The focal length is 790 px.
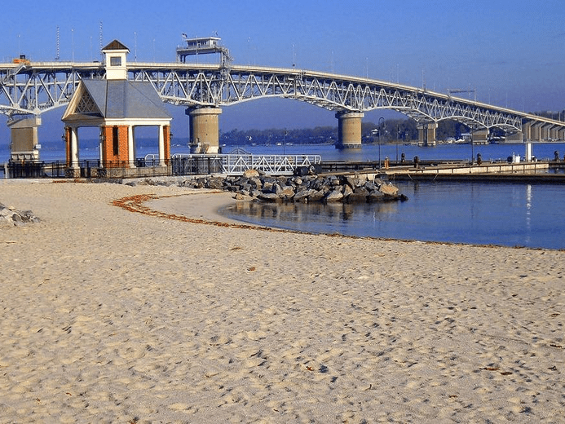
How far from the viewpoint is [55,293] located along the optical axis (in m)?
9.34

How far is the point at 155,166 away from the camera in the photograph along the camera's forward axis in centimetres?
3838

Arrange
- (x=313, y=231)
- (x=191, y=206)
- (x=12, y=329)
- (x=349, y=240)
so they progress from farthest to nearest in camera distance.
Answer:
(x=191, y=206) > (x=313, y=231) > (x=349, y=240) > (x=12, y=329)

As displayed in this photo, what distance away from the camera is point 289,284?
10242mm

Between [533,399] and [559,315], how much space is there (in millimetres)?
2887

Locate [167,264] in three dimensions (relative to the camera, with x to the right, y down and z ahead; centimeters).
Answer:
(-173, 79, 1189)

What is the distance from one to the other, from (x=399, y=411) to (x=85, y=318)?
394cm

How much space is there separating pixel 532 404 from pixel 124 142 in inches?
1287

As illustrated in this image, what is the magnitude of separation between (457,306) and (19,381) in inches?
191

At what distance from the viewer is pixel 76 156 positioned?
3819 cm

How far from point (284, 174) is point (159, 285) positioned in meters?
36.4

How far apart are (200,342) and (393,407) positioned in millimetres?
2317

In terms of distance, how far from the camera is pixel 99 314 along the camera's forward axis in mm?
8337

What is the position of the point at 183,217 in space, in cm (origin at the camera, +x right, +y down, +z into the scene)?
(-280, 15, 2225)

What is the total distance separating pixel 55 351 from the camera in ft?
22.4

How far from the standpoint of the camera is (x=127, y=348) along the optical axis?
6993mm

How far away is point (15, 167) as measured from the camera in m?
37.5

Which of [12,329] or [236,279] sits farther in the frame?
[236,279]

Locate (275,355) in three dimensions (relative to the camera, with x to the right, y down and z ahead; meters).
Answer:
(-0.06, 1.23, 6.77)

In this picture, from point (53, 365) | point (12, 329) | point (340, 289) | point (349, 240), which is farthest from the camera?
point (349, 240)

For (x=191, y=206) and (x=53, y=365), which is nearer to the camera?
(x=53, y=365)

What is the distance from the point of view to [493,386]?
19.5 ft

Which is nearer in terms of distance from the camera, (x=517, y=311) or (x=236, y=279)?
(x=517, y=311)
